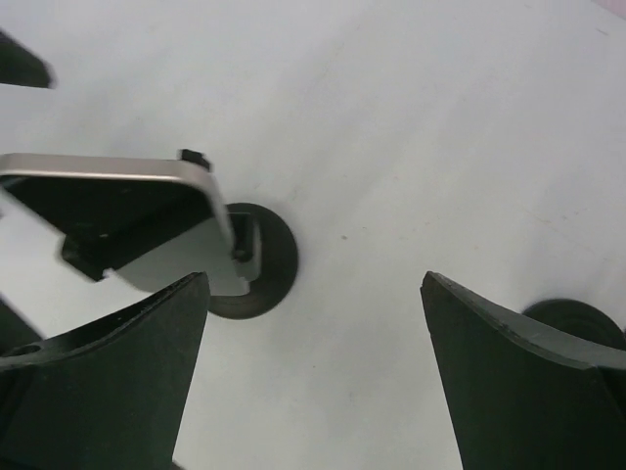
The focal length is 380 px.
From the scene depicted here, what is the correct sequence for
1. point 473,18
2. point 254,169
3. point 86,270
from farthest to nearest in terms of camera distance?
1. point 473,18
2. point 254,169
3. point 86,270

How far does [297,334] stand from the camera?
35.4 centimetres

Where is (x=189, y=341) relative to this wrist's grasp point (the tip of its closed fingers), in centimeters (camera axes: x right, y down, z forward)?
(-4.2, 1.8, -2.1)

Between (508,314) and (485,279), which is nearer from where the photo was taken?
(508,314)

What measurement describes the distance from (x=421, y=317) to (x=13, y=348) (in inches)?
14.69

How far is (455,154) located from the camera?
16.26 inches

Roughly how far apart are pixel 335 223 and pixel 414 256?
84 mm

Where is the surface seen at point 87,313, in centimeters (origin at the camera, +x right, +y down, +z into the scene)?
(-21.3, 7.1, 35.2)

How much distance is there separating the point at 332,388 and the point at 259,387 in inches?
2.55

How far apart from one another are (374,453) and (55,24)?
0.57 m

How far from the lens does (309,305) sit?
1.188ft

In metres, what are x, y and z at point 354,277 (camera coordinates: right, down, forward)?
(0.036, 0.039, 0.371)

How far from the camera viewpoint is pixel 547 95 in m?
0.44

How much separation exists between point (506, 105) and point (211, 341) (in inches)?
15.99

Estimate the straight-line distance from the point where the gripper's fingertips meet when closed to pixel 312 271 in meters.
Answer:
0.22

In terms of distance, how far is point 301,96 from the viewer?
427 mm

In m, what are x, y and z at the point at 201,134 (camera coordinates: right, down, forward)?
(-0.124, -0.110, 0.409)

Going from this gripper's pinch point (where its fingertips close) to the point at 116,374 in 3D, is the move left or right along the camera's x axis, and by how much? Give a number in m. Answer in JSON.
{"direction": "left", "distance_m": 0.043}

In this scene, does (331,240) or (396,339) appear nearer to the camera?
(396,339)

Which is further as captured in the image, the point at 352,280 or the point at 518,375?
the point at 352,280

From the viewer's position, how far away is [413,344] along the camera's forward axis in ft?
1.17

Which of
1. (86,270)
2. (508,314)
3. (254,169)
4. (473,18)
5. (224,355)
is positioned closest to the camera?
(508,314)

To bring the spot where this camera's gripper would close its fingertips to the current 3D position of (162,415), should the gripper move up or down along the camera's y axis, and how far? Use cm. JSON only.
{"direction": "down", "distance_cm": 3.4}

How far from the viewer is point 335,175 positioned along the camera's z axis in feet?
1.31

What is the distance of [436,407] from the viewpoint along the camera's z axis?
340 mm

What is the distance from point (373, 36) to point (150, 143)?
28.6cm

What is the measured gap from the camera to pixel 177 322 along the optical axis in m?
0.12
